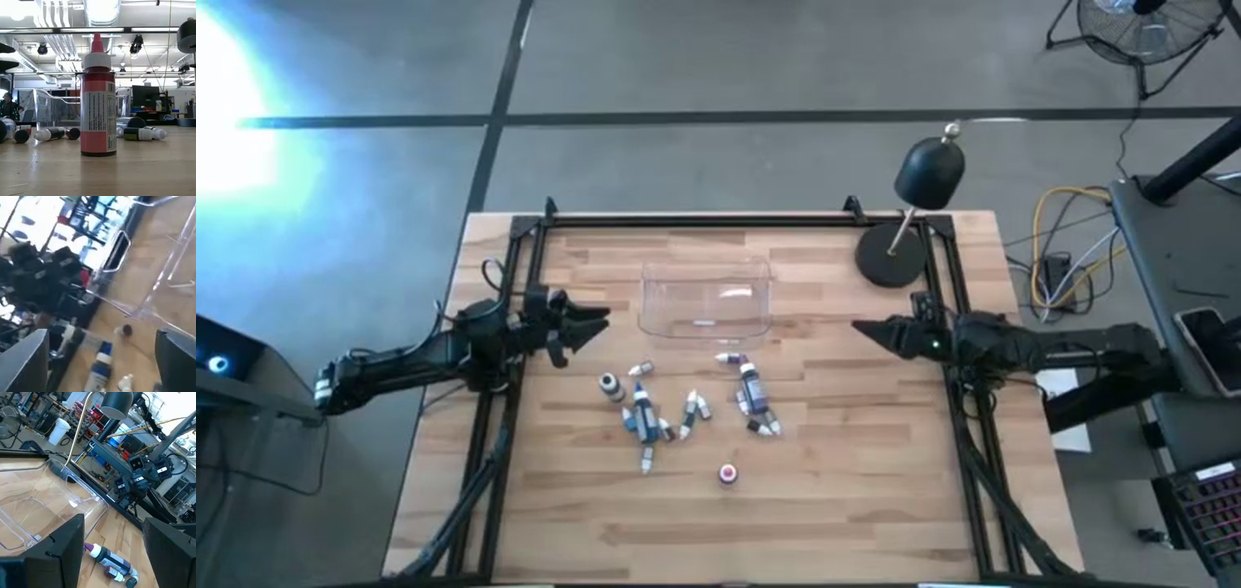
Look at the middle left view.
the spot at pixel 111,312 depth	647 mm.
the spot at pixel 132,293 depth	571 mm.
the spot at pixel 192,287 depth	400 mm.
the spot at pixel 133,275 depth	606 mm.
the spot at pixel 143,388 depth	398 mm.
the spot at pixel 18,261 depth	612 mm.
